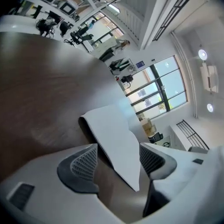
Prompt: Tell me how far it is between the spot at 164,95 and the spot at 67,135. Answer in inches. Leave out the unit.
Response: 207.7

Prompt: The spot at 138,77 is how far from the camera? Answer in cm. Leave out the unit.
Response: 369.5

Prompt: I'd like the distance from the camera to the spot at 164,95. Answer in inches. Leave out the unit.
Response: 145.5

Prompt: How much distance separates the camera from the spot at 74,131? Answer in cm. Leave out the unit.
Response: 16.4

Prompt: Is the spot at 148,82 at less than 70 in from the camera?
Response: no

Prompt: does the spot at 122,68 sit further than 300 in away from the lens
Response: no

